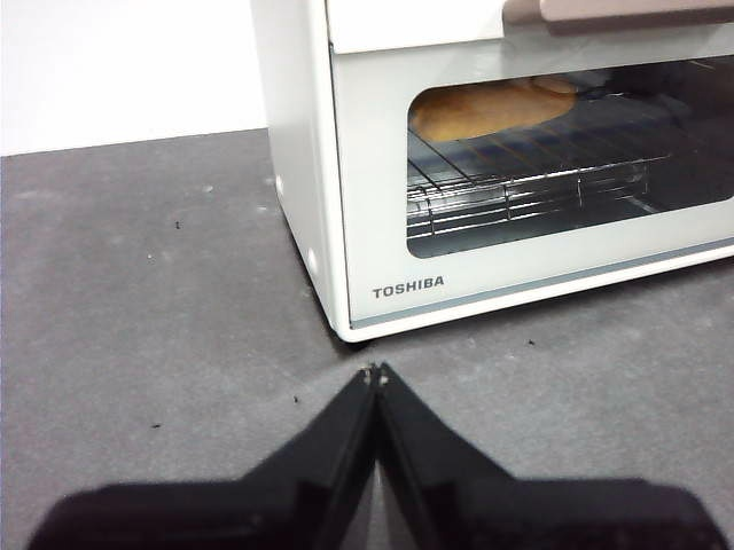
- end effector centering move for the brown door handle at (623, 17): Right: 96 mm, up: 94 mm
- the brown door handle at (623, 17) along-axis offset from the fingertips: 123 mm
